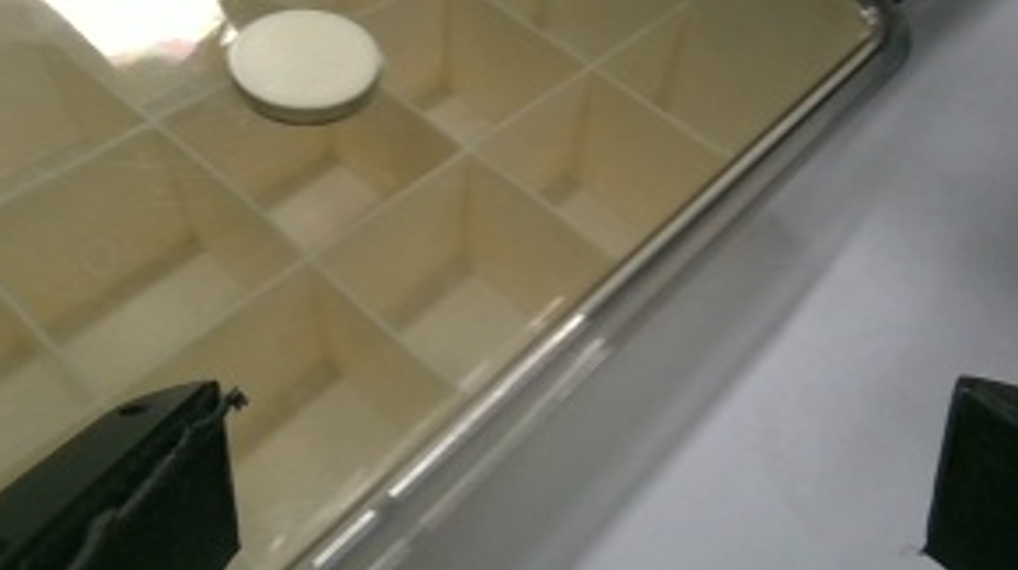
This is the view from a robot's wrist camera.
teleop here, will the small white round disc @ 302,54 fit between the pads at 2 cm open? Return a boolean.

false

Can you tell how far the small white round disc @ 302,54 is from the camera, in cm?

About 18 cm.

